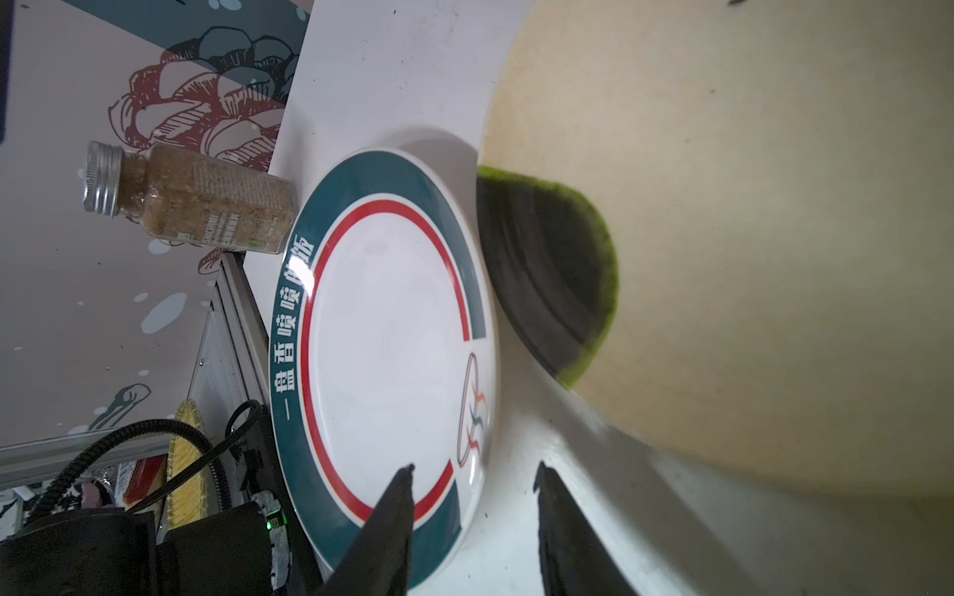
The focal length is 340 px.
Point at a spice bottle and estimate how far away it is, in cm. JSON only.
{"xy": [194, 197], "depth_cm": 22.7}
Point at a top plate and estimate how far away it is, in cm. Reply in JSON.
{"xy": [382, 324], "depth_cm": 18.3}
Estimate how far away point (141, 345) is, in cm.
42.6
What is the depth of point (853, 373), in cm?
6.9
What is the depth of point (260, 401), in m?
0.312
